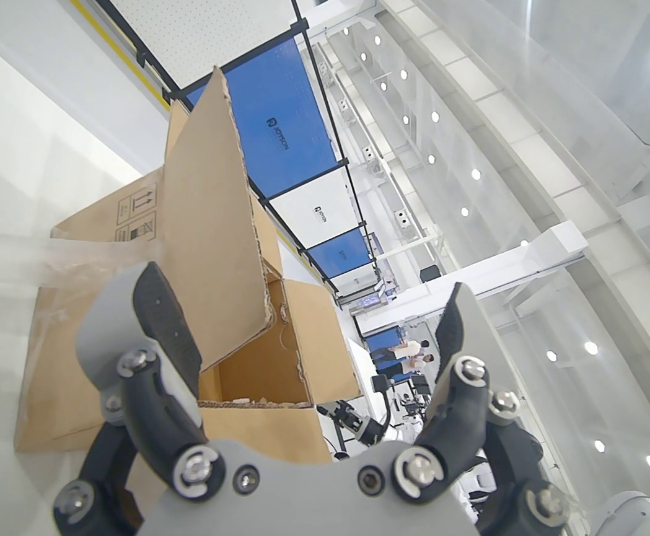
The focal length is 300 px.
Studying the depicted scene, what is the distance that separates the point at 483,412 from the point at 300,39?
108.11 inches

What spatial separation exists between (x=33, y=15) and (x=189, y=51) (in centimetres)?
98.6

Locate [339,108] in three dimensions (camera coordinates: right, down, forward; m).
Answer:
(0.350, -3.770, 6.971)

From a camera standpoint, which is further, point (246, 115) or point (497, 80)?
point (497, 80)

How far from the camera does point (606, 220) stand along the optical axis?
408.9cm

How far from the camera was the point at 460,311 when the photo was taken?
0.340ft

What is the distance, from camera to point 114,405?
0.249 feet

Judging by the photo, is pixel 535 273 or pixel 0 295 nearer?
pixel 0 295

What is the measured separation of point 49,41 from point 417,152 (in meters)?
6.959

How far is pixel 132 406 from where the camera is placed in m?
0.067

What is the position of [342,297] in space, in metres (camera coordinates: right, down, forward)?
(0.370, 0.603, 6.045)

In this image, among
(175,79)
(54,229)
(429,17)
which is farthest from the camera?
(429,17)

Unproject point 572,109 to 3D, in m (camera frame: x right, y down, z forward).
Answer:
(3.483, -2.233, 4.092)

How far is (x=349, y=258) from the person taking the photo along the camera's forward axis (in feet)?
16.444

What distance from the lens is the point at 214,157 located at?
0.657ft

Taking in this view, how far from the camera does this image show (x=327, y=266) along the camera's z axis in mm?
5081

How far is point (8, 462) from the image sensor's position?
199 mm

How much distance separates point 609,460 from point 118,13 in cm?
825.7

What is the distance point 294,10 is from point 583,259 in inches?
194.44

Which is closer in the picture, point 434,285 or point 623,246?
point 623,246

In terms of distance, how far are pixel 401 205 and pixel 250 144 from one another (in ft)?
16.191

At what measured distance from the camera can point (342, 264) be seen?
16.894 ft

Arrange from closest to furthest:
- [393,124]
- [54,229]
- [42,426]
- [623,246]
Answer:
[42,426]
[54,229]
[623,246]
[393,124]
